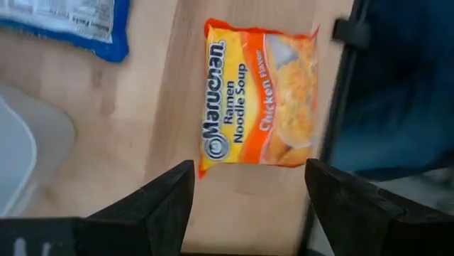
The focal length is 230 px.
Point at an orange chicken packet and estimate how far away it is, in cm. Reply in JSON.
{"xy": [259, 99], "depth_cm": 20.1}
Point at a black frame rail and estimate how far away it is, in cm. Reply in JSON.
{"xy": [340, 107], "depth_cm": 26.8}
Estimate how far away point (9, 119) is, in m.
0.182
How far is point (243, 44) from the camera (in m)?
0.198
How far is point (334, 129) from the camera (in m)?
0.271
